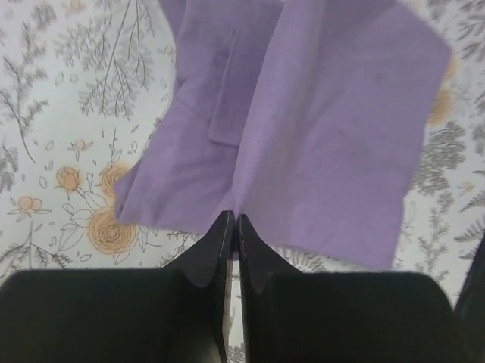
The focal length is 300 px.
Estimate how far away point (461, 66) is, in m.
0.30
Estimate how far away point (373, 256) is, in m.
0.28
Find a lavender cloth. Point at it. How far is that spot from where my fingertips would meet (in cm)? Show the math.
Where the fingertips would meet: at (233, 220), depth ~ 14.9 cm
Lavender cloth: at (330, 122), depth ~ 27.3 cm
Forward = object depth - fingertip depth = 27.3 - 14.9 = 12.4 cm
Right of the fingertips ~ 8.8 cm
Down from the fingertips ~ -7.4 cm
Total distance = sqrt(forward**2 + right**2 + down**2) = sqrt(12.4**2 + 8.8**2 + (-7.4)**2) = 16.9 cm
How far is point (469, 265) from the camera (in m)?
0.30
